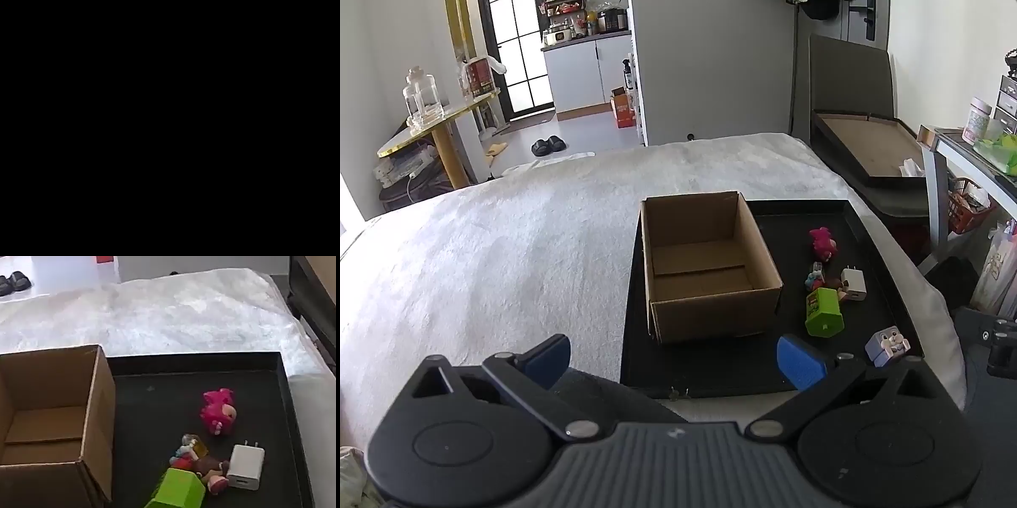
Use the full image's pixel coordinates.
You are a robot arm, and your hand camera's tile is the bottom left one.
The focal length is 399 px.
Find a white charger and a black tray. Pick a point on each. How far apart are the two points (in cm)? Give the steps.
White charger: at (245, 468), depth ≈ 43.5 cm
Black tray: at (308, 488), depth ≈ 40.6 cm
Difference in the image plane ≈ 6.7 cm
Depth difference = 43.5 - 40.6 = 2.9 cm
Total distance = sqrt(difference in the image plane^2 + depth difference^2) = sqrt(6.7^2 + 2.9^2) = 7.3 cm
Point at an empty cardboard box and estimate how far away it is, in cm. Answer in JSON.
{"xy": [38, 433], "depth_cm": 48.7}
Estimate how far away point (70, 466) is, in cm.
33.6
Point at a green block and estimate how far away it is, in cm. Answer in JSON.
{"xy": [175, 503], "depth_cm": 36.7}
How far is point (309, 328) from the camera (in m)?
0.84
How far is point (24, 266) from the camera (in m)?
2.33
